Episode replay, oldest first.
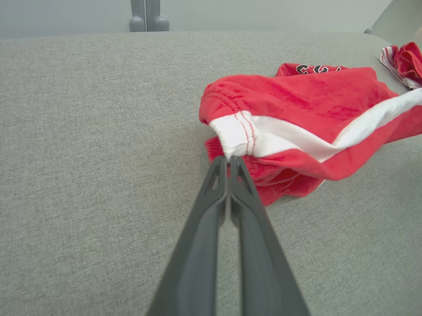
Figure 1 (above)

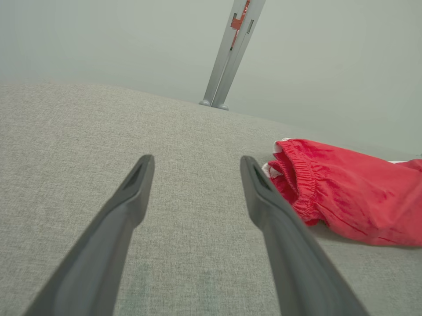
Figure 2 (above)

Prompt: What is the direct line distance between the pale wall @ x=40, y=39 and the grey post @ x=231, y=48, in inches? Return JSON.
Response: {"result_in": 21.6}

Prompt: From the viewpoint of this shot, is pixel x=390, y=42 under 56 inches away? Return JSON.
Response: {"result": true}

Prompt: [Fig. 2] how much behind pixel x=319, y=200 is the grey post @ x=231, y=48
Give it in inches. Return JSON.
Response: {"result_in": 15.4}

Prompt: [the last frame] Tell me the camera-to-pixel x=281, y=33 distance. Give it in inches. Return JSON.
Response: {"result_in": 24.0}

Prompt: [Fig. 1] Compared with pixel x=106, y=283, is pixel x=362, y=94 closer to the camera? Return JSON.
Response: {"result": false}

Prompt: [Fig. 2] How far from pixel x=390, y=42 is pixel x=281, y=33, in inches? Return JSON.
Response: {"result_in": 13.4}

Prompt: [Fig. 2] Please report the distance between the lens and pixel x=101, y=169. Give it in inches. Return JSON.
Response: {"result_in": 8.4}

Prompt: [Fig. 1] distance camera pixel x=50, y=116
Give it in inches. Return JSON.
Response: {"result_in": 8.4}

